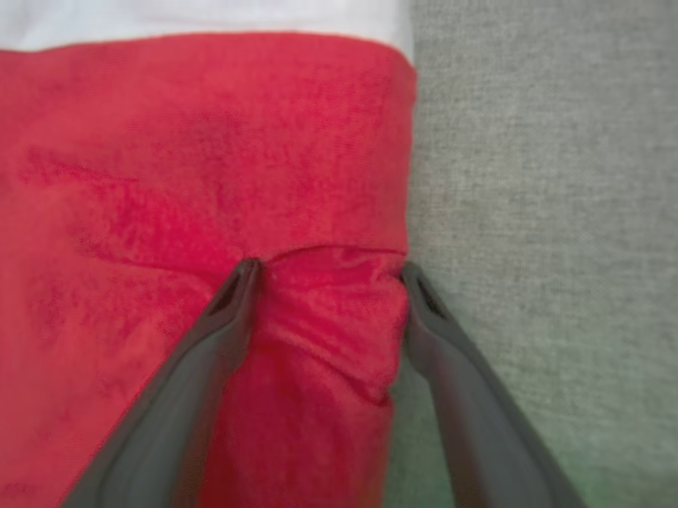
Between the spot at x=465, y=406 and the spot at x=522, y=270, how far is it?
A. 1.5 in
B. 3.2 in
A
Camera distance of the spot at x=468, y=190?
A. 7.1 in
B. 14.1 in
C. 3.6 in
C
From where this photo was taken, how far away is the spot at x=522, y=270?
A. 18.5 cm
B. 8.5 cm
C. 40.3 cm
B
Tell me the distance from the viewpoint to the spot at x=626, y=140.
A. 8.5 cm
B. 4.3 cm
A
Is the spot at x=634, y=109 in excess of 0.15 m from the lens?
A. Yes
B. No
B
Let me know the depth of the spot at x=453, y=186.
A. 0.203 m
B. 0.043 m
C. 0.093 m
C
